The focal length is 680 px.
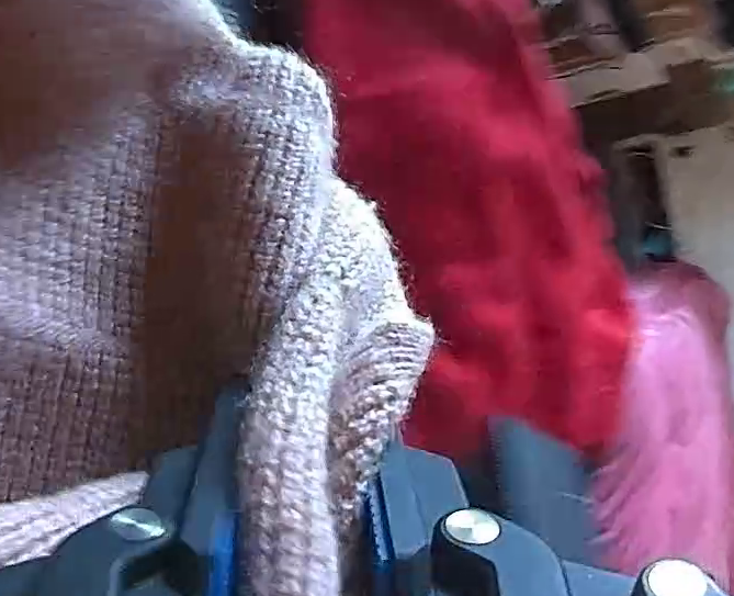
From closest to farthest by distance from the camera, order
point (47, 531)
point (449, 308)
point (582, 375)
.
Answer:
point (47, 531) → point (449, 308) → point (582, 375)

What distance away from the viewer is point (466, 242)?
33.9cm

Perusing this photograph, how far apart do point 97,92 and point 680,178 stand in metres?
2.954

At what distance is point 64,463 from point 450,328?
0.238 metres

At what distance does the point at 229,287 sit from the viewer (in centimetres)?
12.0

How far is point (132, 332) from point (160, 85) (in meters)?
0.053

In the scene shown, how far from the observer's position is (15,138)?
12.8 centimetres

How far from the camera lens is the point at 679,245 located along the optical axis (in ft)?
8.897

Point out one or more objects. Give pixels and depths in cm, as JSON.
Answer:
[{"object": "red knit garment", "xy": [451, 153], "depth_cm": 33.2}]

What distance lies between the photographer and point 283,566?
8.0 centimetres

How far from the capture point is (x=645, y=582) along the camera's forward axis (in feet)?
0.239

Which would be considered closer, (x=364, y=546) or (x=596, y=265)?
(x=364, y=546)

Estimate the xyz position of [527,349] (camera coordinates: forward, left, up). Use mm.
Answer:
(394, -95, -32)

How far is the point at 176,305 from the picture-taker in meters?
0.130

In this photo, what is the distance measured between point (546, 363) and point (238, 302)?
0.331 meters

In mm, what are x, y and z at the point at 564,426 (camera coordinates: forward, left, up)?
(432, -132, -88)

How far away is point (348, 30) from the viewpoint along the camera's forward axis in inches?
12.02

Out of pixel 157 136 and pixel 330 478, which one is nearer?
pixel 330 478
